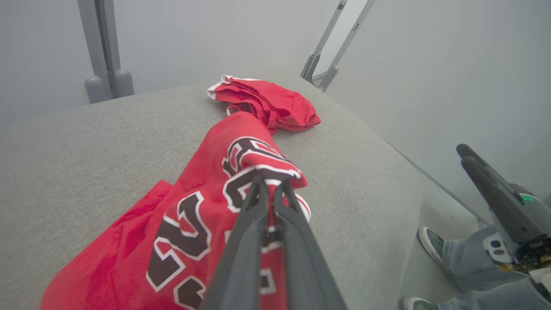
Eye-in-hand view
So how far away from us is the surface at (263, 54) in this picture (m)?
Approximately 0.907 metres
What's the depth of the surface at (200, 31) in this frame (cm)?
Approximately 62.7 centimetres
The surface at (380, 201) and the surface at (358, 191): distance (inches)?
Approximately 1.9 inches
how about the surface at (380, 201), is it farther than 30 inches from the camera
No
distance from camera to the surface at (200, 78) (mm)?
Approximately 759 millimetres
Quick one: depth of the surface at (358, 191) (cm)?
Approximately 36.1 centimetres
